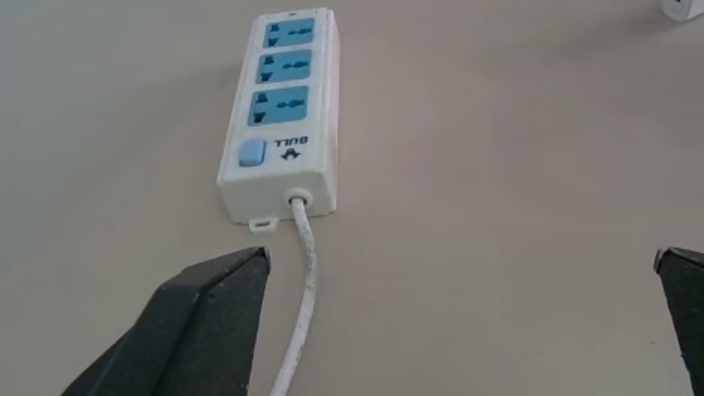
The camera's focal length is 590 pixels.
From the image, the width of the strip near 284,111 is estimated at 5.7cm.
